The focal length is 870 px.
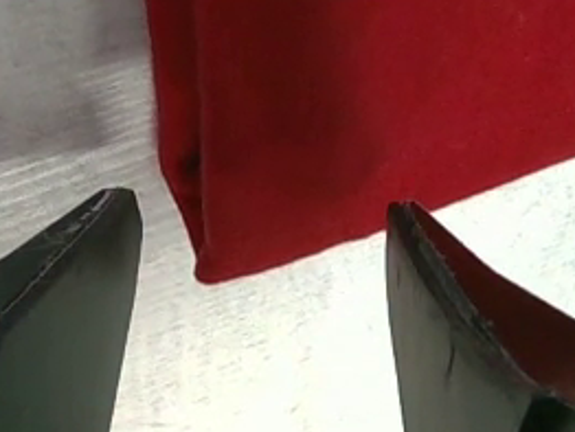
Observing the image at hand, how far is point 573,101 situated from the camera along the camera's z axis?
213mm

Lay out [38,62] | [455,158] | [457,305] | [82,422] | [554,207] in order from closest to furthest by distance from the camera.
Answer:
1. [457,305]
2. [82,422]
3. [38,62]
4. [455,158]
5. [554,207]

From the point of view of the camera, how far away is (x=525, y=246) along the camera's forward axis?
25.8cm

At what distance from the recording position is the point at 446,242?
0.394ft

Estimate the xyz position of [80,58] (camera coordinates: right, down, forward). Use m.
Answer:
(-0.035, -0.027, 0.145)

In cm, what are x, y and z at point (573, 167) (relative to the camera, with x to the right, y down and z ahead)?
(7.9, -1.4, 23.8)

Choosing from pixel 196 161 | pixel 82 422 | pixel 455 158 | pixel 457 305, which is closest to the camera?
pixel 457 305

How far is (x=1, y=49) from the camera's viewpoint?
0.137 meters

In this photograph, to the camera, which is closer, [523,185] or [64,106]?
[64,106]

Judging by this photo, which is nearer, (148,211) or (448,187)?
(148,211)

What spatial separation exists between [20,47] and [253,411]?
0.492ft

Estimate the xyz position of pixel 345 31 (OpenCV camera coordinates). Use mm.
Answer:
(11, -35, 161)

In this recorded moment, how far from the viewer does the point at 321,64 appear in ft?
0.543

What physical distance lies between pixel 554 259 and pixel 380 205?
87 mm

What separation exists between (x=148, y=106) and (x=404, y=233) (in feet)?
0.190

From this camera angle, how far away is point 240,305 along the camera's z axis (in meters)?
0.217

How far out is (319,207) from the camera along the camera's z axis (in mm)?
200

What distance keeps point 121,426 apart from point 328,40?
12.5 centimetres

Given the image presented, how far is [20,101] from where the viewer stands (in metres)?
0.146

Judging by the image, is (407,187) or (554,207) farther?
(554,207)

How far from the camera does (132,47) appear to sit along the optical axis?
0.148 meters

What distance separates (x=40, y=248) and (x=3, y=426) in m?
0.032

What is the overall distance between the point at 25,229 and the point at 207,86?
0.155 ft
